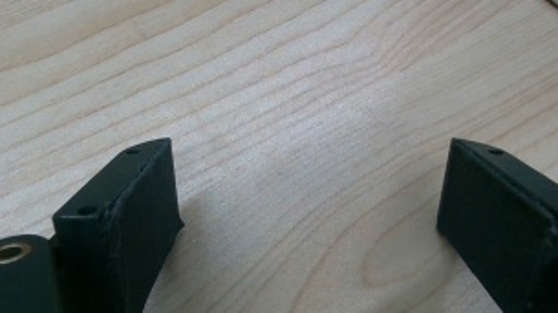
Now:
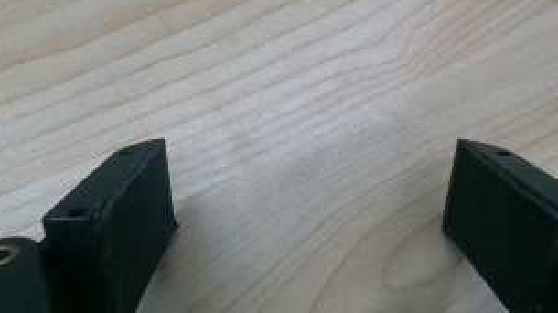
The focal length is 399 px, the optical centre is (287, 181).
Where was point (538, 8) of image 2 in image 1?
[507, 0]
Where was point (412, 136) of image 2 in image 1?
[387, 131]
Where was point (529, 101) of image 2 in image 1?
[501, 92]
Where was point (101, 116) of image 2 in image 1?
[76, 124]
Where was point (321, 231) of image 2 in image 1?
[299, 230]
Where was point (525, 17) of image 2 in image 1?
[495, 10]
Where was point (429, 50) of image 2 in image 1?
[401, 46]
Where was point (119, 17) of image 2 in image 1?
[92, 25]
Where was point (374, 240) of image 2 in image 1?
[352, 236]
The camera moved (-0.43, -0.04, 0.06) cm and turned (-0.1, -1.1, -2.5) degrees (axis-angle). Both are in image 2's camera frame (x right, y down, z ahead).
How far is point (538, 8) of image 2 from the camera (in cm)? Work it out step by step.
Same point in image 1: (507, 0)
Lens distortion: small
With the camera's turn undone = (507, 0) rotated by (0.1, 1.1, 2.5) degrees = (525, 7)
Shift in x = 525 − 538 = -13 px
Pixels from centre = 525 − 287 = 238 px
Depth = (focal length × move right − pixels from centre × move ahead) ÷ shift = (399 × (-0.43) − 238 × 0.06) ÷ (-13) = (-171.57 − 14.28) ÷ (-13) = -185.85 ÷ (-13) = 14.3 cm
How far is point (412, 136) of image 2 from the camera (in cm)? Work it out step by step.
Same point in image 1: (387, 131)
Lens distortion: small
With the camera's turn undone = (387, 131) rotated by (0.1, 1.1, 2.5) degrees = (397, 135)
Shift in x = 397 − 412 = -15 px
Pixels from centre = 397 − 287 = 110 px
Depth = (focal length × move right − pixels from centre × move ahead) ÷ shift = (399 × (-0.43) − 110 × 0.06) ÷ (-15) = (-171.57 − 6.6) ÷ (-15) = -178.17 ÷ (-15) = 11.9 cm
